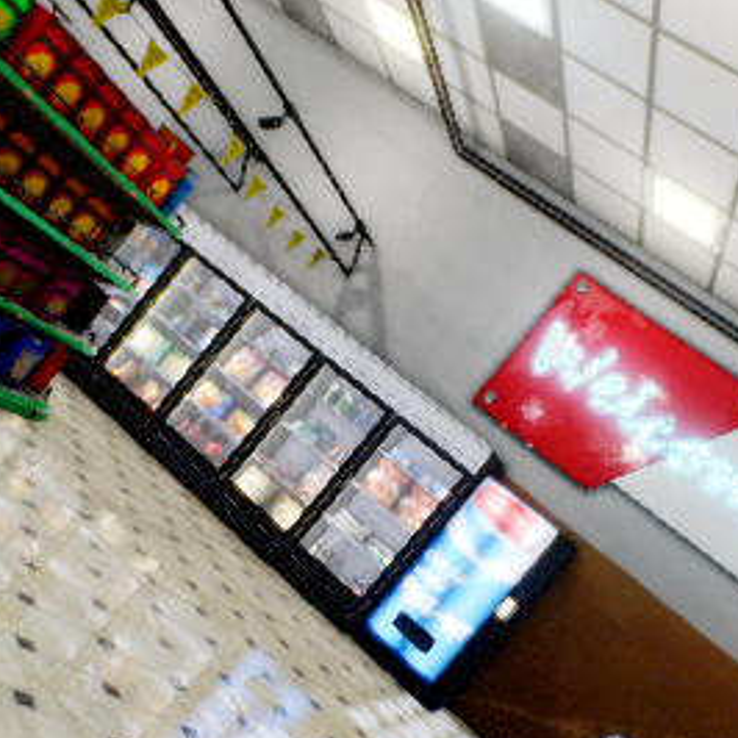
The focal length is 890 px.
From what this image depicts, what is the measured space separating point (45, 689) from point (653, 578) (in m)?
6.65

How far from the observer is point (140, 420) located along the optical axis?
378 inches

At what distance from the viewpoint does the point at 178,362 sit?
9.83 metres

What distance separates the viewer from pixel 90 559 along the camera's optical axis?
5205 millimetres

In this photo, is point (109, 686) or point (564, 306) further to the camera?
point (564, 306)

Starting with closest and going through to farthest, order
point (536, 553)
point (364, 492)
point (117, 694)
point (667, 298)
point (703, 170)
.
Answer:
point (117, 694) → point (703, 170) → point (536, 553) → point (364, 492) → point (667, 298)

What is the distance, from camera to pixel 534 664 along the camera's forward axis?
8633mm

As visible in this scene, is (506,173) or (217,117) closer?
(506,173)

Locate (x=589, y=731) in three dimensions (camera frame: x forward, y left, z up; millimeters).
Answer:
(8313, -2172, -3580)

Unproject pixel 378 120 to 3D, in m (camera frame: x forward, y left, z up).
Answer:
(10.94, -0.12, 2.84)

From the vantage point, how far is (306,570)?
862cm

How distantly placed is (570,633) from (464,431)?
2.32 m

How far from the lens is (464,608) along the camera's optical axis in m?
8.12

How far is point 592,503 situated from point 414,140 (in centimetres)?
470

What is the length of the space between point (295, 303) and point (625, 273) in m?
3.51

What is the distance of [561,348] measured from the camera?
948 centimetres

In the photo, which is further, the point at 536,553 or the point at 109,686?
the point at 536,553

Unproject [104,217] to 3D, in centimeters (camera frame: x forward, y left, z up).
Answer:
(659, 190, 104)

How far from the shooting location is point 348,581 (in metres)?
9.13

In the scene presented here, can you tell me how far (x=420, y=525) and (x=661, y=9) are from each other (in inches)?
191

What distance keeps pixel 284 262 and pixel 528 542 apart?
4.56 m

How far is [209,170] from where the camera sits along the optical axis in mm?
11374

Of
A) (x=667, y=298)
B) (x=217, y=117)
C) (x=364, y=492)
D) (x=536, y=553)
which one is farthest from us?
(x=217, y=117)
